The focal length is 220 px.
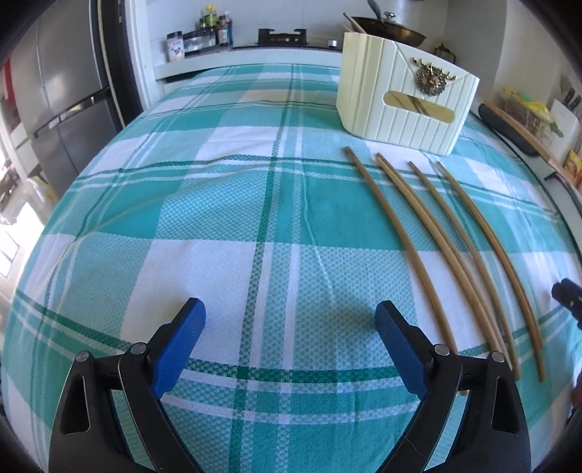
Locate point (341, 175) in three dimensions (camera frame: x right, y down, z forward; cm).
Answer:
(4.5, -5.7, 18.7)

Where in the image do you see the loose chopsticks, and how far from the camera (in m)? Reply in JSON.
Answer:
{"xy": [439, 238], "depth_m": 0.145}

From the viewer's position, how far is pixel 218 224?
0.490ft

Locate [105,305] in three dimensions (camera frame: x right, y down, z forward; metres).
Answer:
(-0.122, 0.043, 0.108)

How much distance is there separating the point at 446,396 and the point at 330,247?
10.9 centimetres

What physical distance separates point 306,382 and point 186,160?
21.4 centimetres

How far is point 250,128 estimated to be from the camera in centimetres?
23.6

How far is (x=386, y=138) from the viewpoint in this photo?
226 millimetres

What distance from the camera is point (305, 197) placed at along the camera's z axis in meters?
0.167

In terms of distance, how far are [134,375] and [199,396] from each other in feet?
0.154

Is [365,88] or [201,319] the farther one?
[365,88]

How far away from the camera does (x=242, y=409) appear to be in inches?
3.30

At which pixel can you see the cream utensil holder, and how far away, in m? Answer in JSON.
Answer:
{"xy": [400, 98], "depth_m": 0.184}

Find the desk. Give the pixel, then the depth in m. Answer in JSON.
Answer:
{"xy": [233, 204], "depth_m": 0.161}

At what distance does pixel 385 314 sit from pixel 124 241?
0.592 ft

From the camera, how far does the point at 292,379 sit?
0.309 feet

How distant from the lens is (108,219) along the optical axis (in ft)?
0.492

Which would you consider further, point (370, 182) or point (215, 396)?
point (370, 182)

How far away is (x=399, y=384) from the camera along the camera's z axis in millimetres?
90

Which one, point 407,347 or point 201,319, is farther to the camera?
point 201,319
